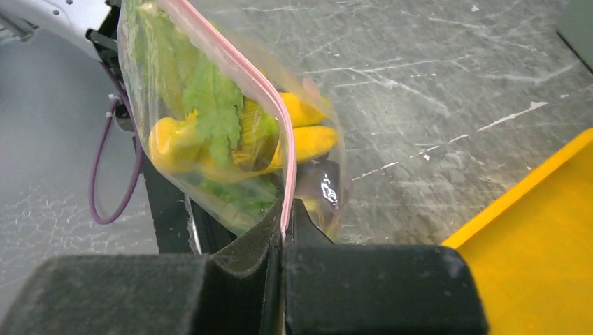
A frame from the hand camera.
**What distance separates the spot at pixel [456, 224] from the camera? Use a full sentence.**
The estimated depth of the spot at pixel [456, 224] from the camera is 364 millimeters.

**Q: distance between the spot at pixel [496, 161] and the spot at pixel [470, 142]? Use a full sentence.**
The distance separating the spot at pixel [496, 161] and the spot at pixel [470, 142] is roughly 39 millimeters.

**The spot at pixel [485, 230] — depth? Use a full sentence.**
The distance between the lens and the spot at pixel [485, 230] is 355 millimeters.

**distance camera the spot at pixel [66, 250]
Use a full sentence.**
Judging by eye, the spot at pixel [66, 250] is 418 millimeters from the camera.

